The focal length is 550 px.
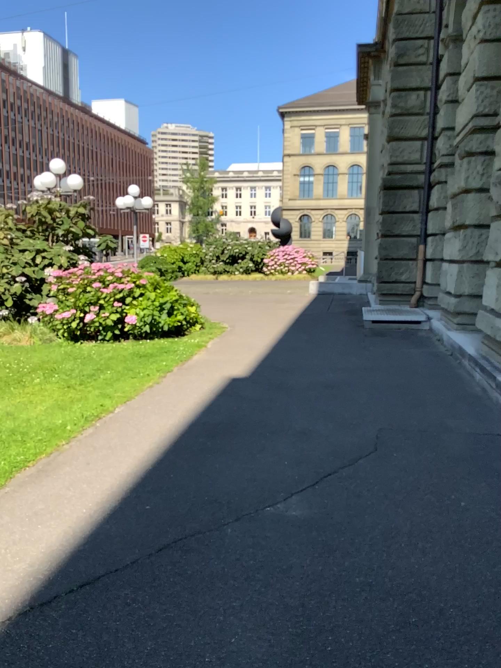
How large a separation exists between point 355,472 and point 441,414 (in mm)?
1509

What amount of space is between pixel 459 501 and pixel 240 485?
4.34ft

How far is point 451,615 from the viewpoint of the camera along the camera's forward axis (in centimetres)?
225

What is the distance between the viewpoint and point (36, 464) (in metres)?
3.75

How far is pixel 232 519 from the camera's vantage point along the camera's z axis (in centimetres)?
305

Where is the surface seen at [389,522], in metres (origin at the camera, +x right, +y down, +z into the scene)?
(0.77, 1.07, 3.01)

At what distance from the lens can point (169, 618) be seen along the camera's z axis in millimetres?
2258

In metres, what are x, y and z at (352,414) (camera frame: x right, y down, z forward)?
(0.91, 0.78, 4.83)

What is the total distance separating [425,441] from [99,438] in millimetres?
2511

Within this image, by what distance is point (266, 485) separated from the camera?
348cm

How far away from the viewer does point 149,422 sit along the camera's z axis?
4.61 meters

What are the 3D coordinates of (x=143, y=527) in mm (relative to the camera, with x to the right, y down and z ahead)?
(-573, 1085, 2963)

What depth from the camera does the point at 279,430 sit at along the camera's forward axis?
176 inches

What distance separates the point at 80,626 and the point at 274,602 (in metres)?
0.80

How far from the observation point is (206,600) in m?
2.37

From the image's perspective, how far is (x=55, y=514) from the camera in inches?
122

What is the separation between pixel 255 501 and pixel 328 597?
0.95 metres
